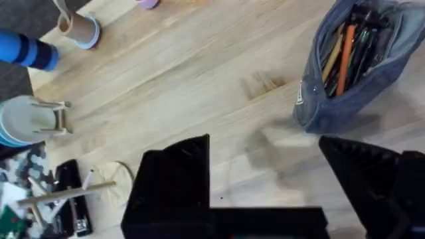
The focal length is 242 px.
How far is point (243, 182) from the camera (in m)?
0.458
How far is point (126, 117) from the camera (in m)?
0.561
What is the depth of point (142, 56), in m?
0.556
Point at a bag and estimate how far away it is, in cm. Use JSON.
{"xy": [352, 67], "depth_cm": 37.0}
